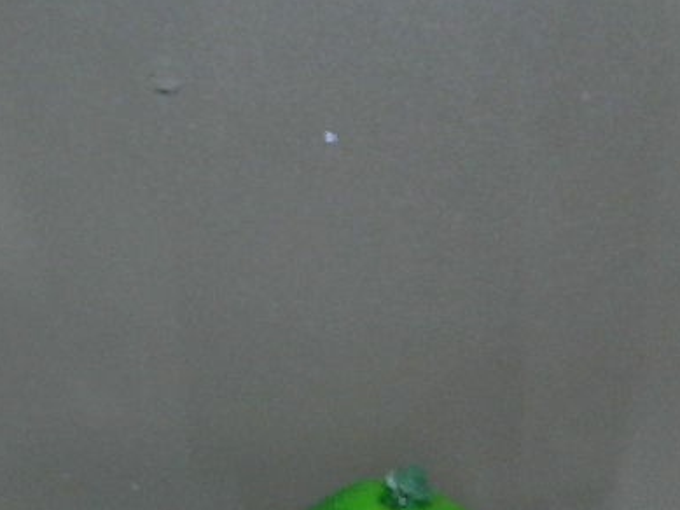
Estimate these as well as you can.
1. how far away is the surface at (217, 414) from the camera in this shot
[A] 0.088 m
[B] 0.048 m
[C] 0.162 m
[C] 0.162 m
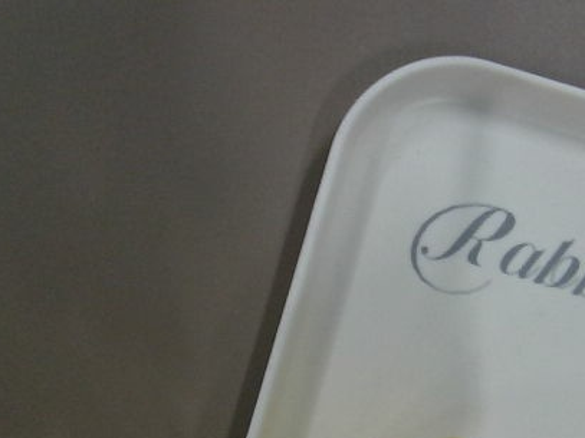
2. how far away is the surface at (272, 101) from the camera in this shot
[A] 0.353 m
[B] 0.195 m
[B] 0.195 m
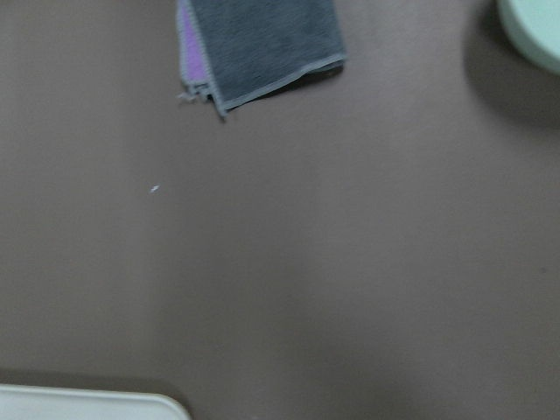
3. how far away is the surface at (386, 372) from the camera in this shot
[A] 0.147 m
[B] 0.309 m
[B] 0.309 m
